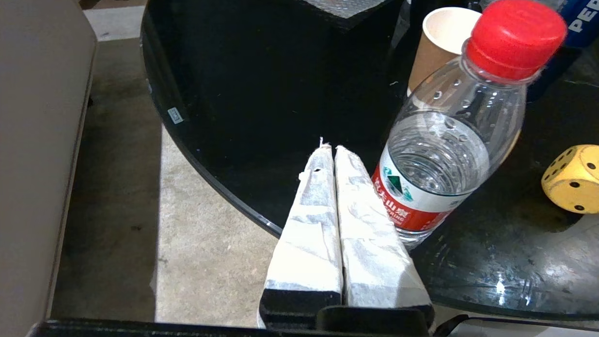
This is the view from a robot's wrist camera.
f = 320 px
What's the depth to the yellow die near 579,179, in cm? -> 28.3 centimeters
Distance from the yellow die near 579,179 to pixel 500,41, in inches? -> 9.7 inches
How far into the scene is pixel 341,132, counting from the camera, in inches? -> 14.4 inches
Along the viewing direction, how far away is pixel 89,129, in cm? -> 89.8 centimeters
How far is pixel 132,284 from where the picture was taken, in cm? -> 68.0 centimeters
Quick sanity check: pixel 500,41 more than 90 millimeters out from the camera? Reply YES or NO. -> YES
